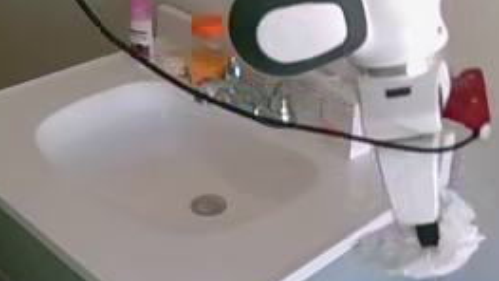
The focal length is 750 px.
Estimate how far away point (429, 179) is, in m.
0.61
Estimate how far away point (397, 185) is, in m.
0.61
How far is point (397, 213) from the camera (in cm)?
62.8
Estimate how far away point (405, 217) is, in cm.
62.9
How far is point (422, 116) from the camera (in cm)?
58.9
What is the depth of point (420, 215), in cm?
62.5
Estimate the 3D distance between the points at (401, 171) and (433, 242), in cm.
16.7
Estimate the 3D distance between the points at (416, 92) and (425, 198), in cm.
8.7
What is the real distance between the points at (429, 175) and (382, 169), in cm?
3.8
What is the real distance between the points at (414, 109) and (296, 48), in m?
0.10
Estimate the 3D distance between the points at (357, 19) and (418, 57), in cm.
6.6
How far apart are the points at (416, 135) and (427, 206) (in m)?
0.06
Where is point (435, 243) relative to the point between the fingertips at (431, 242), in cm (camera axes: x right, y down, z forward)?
0.2, 0.2, -0.9
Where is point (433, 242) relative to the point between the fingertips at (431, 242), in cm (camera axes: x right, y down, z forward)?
0.0, 0.0, -1.1
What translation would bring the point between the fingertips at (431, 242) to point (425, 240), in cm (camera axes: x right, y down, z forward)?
-0.8, -0.2, -1.1
